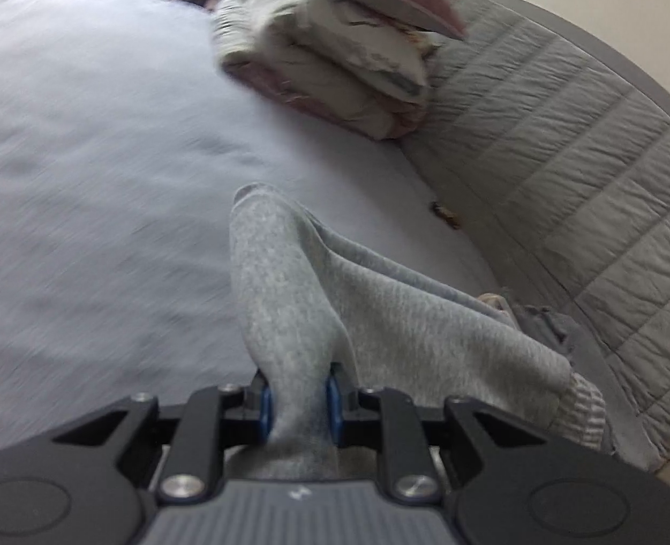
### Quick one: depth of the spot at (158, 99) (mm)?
556

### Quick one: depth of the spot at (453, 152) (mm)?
990

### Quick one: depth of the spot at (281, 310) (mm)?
136

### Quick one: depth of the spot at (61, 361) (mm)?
227

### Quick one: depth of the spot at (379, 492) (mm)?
63

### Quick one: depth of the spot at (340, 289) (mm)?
178

